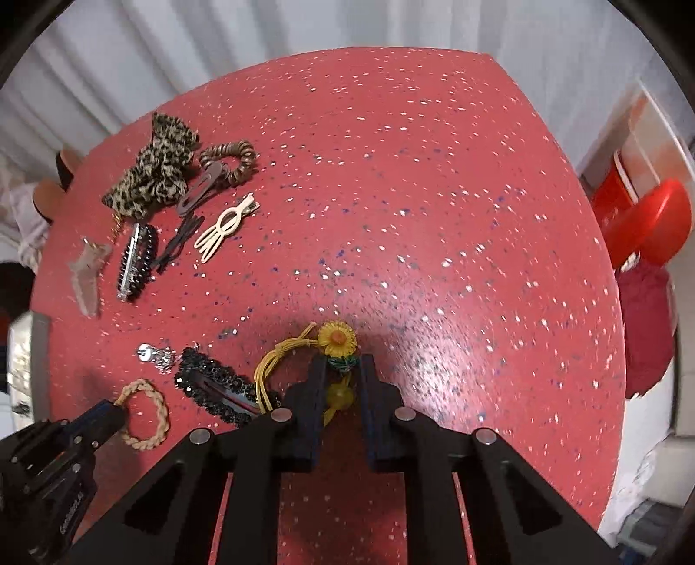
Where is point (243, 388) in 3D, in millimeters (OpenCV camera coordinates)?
(-51, 48, 129)

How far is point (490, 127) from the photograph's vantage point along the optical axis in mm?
166

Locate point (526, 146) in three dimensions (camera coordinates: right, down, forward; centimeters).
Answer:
(15.6, -12.6, 15.7)

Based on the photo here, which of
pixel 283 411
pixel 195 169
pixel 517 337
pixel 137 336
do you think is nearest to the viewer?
pixel 283 411

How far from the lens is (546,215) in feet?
0.454

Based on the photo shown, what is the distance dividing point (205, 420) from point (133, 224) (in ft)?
0.629

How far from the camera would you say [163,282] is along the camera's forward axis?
0.164 meters

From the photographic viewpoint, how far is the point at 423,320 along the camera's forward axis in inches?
5.22

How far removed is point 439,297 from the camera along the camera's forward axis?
0.134 metres

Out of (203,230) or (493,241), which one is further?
(203,230)

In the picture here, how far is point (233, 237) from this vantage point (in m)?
0.163

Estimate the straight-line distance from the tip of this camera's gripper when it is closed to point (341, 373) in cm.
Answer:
1.3

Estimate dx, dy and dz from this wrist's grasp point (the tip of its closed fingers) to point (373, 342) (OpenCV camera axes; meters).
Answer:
(0.016, -0.014, 0.003)

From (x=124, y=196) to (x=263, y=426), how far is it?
225 mm

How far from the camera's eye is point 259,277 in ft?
0.499

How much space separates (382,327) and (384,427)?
68 mm

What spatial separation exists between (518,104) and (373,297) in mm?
260

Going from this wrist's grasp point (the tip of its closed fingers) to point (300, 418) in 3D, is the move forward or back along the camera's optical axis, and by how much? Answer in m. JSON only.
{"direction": "back", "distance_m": 0.054}

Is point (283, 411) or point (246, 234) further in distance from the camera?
point (246, 234)

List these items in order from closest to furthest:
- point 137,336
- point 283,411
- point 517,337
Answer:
point 283,411
point 517,337
point 137,336

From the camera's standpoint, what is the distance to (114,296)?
0.563 feet

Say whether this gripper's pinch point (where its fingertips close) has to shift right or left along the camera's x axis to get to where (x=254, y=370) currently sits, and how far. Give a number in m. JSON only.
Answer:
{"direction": "left", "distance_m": 0.048}

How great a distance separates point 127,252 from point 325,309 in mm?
172

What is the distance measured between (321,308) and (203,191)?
12.8 cm

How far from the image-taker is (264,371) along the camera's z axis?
0.130 m

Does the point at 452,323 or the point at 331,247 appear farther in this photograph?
the point at 331,247

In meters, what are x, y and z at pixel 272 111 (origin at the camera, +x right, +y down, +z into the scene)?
(-0.063, -0.173, 0.201)
